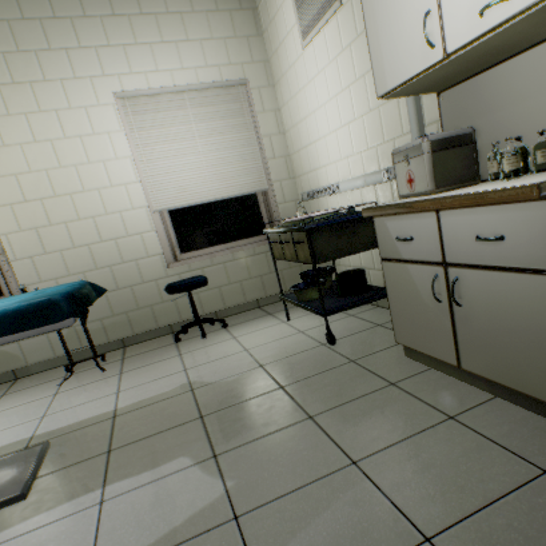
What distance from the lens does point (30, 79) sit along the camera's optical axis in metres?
4.44

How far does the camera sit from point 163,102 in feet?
15.4

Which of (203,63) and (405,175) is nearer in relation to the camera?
(405,175)

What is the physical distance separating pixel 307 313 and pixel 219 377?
1461 millimetres

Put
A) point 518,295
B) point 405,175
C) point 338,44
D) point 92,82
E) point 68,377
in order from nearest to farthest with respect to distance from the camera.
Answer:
point 518,295
point 405,175
point 338,44
point 68,377
point 92,82

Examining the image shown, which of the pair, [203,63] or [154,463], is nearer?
[154,463]

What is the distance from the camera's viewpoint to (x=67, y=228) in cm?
457

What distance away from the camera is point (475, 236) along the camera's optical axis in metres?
1.66

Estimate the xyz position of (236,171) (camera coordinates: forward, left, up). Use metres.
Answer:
(4.94, 0.35, 1.08)

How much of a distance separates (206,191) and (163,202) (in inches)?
17.9

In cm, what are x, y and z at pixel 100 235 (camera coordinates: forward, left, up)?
(465, 169, 34)

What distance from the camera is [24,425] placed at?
313cm

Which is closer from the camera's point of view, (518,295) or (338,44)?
(518,295)

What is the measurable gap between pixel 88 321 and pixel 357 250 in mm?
2991

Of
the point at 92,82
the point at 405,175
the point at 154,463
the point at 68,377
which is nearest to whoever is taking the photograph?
the point at 154,463

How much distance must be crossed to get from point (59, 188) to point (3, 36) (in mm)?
1309

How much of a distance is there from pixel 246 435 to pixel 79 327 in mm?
3113

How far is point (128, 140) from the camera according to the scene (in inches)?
183

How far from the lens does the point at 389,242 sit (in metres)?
2.36

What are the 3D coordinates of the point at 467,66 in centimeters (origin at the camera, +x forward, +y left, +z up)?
(204, -94, 98)

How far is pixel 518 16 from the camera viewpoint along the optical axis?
151cm

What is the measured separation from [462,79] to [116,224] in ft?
11.6

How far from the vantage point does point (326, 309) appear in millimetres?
3165
